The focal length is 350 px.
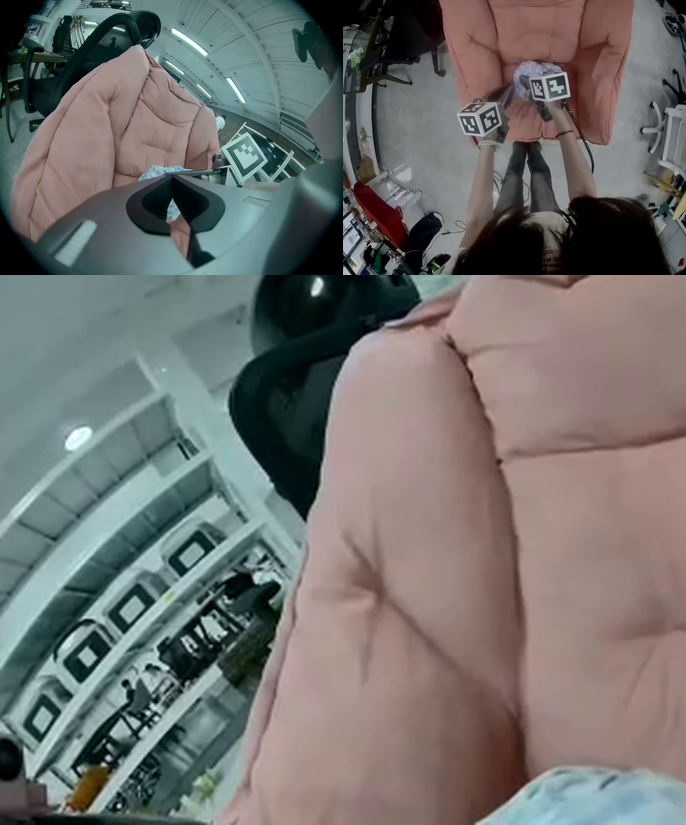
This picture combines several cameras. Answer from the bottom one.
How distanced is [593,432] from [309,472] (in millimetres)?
397

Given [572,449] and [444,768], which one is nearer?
[444,768]

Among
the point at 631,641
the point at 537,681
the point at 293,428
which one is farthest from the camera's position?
the point at 293,428

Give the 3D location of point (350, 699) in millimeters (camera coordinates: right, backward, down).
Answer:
(0, -240, 102)

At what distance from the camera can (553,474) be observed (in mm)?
253

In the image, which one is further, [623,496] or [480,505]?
[480,505]

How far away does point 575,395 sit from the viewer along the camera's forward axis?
0.232 m

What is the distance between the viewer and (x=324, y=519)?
337 mm

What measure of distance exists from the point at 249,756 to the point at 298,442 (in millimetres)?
408

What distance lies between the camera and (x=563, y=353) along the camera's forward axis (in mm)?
233

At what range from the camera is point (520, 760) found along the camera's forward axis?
0.730ft

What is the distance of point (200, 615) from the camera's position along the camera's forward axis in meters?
3.144

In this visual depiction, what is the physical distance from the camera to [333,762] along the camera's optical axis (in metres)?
0.213

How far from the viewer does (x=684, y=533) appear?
16.2 cm

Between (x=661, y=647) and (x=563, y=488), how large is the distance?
14.3 centimetres

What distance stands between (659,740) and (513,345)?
32.4 cm

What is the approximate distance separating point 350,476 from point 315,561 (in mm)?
79

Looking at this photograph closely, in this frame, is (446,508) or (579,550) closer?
(579,550)

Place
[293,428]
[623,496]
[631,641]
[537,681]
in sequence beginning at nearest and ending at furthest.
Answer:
[631,641] → [623,496] → [537,681] → [293,428]

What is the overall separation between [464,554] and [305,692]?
163 mm

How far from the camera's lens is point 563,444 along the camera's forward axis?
247 mm

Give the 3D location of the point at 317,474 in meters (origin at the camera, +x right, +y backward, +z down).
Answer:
(-0.039, -0.559, -0.107)

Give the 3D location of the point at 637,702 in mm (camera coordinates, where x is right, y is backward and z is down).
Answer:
(188, -160, 91)
